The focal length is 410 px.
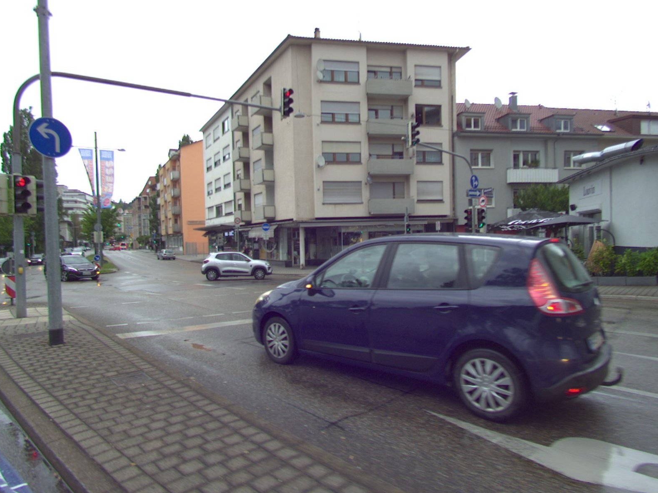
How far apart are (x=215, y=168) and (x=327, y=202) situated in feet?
77.3

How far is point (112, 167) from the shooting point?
118 ft

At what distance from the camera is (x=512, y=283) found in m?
3.59

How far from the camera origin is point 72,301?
13.3 m

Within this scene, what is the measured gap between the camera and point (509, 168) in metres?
33.4

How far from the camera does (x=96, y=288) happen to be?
1911cm

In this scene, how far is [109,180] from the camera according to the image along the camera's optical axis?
35953 mm

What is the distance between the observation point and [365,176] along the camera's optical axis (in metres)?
30.7

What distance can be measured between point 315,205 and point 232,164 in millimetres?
16605

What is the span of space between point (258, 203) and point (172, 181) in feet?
128

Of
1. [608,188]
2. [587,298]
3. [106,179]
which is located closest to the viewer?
[587,298]

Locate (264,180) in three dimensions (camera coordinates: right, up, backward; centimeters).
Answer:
(-516, 512, -3285)

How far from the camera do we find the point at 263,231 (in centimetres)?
3421

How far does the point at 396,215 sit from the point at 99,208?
96.6ft

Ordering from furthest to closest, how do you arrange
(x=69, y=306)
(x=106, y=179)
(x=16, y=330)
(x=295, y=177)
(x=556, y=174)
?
(x=106, y=179), (x=556, y=174), (x=295, y=177), (x=69, y=306), (x=16, y=330)

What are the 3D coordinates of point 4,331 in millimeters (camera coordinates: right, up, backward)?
(-5992, -1522, -7444)

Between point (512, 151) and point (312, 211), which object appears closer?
point (312, 211)

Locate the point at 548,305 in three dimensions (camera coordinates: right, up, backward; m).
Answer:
(1.72, -0.45, -3.33)

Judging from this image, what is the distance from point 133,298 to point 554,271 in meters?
13.2

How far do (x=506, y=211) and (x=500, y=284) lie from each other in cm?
3241

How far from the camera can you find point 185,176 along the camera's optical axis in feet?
223

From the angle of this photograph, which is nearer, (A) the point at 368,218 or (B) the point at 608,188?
(B) the point at 608,188

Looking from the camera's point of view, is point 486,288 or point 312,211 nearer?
point 486,288
